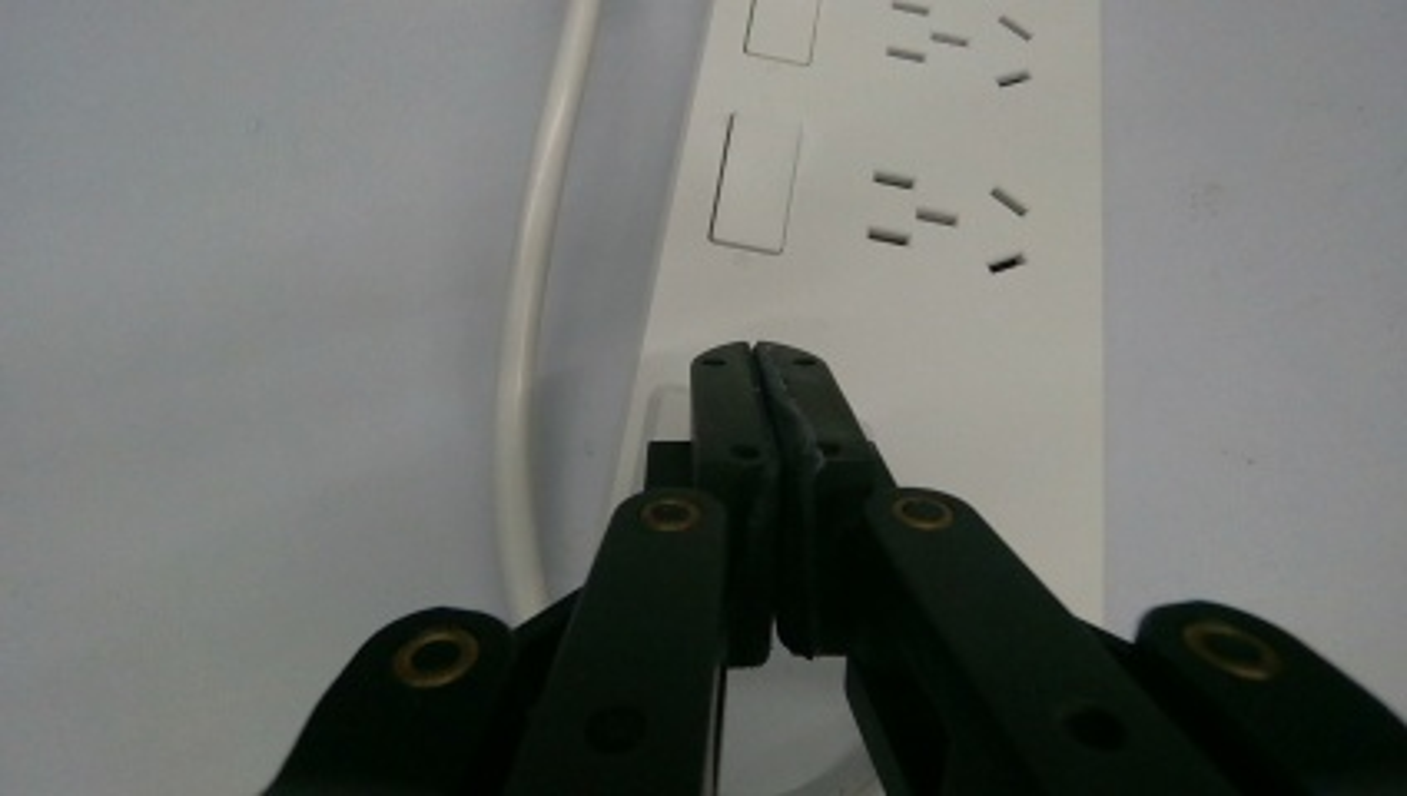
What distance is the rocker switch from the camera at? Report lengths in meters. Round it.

0.14

